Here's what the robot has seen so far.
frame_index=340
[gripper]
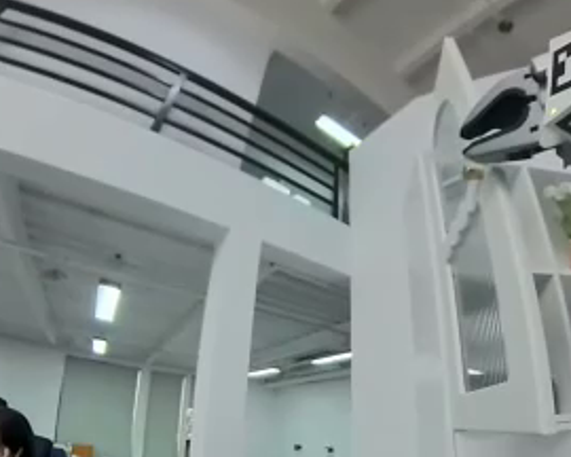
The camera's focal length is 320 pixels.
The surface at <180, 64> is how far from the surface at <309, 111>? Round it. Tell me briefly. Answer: Looks like 2.3 meters.
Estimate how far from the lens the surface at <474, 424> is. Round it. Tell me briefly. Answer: It's roughly 0.3 meters from the lens.
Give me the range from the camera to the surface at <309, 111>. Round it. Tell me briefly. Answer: I'd estimate 4.6 meters.
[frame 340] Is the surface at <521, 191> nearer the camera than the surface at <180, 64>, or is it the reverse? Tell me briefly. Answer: Looks like the surface at <521, 191>.
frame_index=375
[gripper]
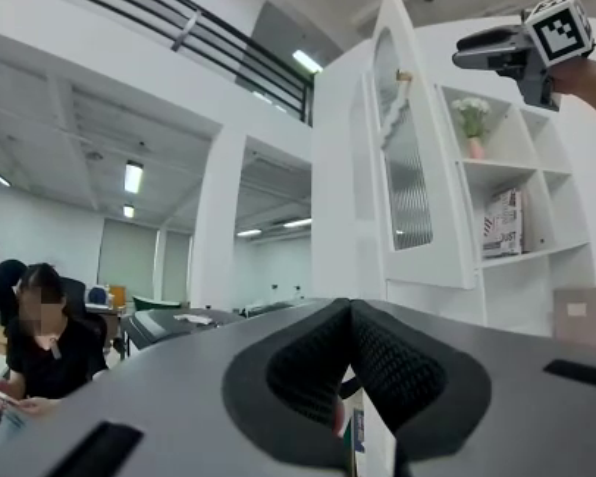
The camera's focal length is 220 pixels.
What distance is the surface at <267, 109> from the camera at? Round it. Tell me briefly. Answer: I'd say 1.9 meters.
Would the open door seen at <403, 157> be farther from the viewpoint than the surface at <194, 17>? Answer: no
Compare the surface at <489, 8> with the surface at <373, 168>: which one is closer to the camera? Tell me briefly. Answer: Going with the surface at <373, 168>.
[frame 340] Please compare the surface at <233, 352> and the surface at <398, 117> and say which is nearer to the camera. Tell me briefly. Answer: The surface at <233, 352>.
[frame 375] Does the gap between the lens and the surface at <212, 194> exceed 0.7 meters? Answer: yes
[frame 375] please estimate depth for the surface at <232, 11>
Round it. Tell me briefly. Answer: Approximately 1.9 meters.
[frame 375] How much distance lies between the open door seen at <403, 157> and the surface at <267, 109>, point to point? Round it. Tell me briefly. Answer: The distance is about 1.9 meters.
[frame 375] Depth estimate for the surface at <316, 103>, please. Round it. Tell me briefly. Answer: The surface at <316, 103> sits about 2.3 meters away.
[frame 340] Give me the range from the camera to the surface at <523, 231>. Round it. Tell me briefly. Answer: Approximately 0.6 meters.
